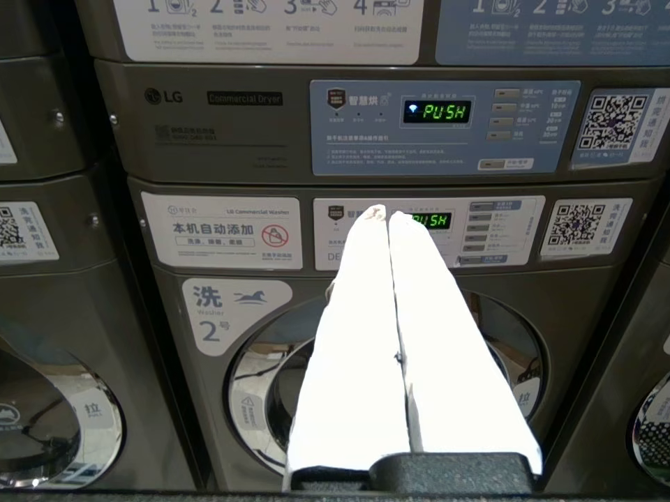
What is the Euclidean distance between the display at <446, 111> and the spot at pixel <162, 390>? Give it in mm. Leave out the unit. 648
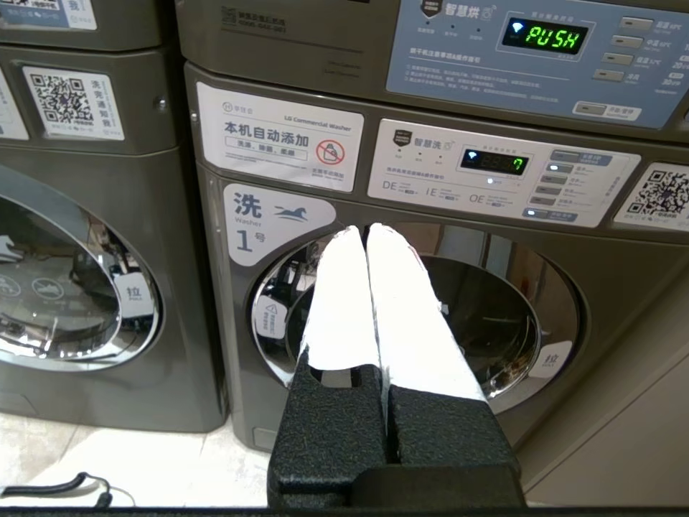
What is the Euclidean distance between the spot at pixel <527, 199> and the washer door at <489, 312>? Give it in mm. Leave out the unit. 240
